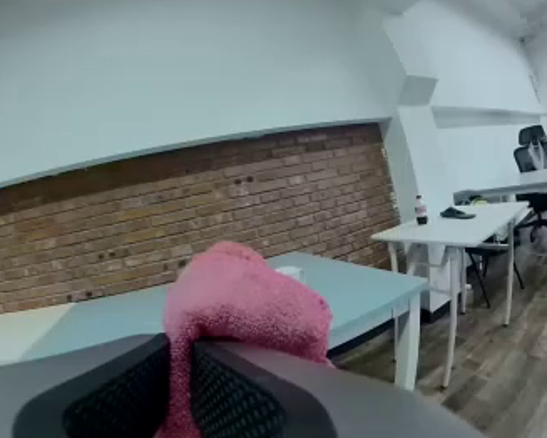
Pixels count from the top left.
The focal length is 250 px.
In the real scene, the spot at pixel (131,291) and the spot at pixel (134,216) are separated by 37.9 centimetres, point to point.
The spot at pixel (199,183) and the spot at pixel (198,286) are 119.3 centimetres apart.
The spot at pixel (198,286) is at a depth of 10.1 centimetres.
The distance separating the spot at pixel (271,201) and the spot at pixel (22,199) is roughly 132.8 centimetres.
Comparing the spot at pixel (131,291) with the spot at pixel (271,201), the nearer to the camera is the spot at pixel (131,291).
